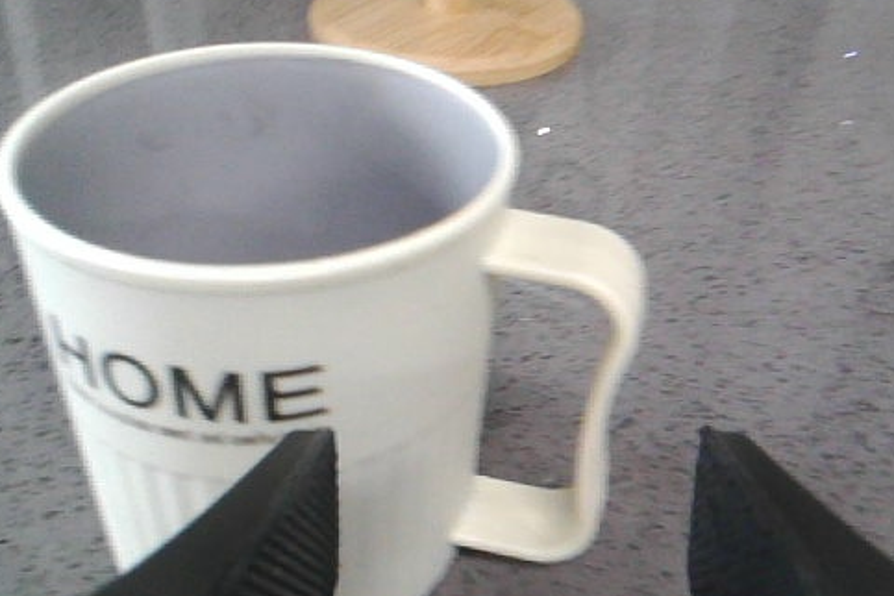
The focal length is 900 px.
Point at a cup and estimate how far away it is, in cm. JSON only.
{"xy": [267, 232], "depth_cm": 20.0}
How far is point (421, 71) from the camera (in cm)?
17.5
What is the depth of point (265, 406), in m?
0.137
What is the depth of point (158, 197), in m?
0.184
